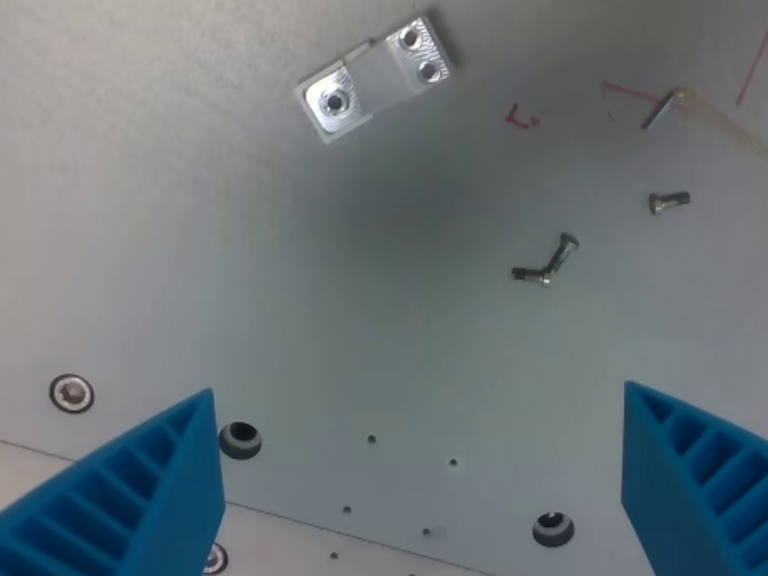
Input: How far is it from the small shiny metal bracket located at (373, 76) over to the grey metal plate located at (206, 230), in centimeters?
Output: 9.2 centimeters.
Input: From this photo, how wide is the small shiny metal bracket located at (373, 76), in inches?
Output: 0.9 inches.
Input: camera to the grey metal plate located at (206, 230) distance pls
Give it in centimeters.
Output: 38.5 centimeters.
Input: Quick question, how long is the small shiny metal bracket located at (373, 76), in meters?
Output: 0.052 meters.
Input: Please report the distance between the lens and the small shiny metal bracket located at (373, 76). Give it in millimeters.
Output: 337 millimeters.
